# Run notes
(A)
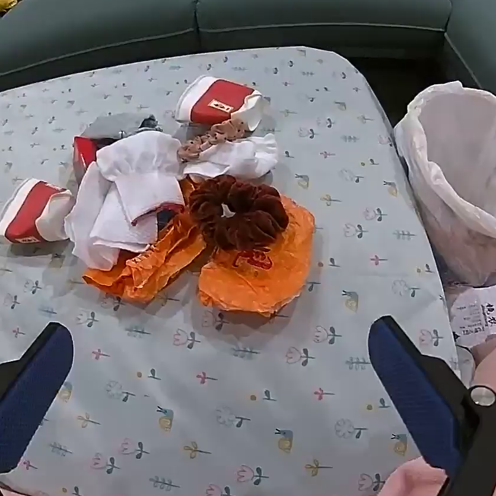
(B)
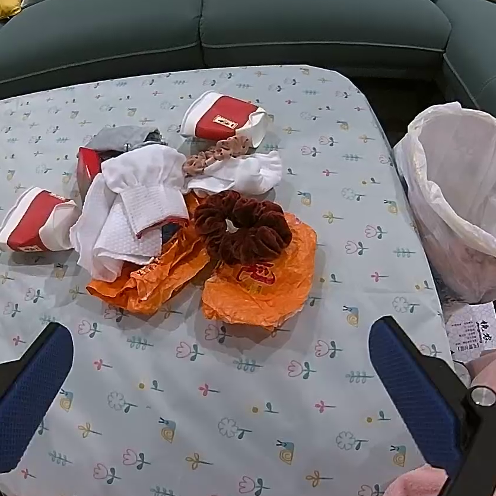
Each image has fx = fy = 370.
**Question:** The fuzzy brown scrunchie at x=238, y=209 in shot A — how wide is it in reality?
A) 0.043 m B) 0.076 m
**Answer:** B

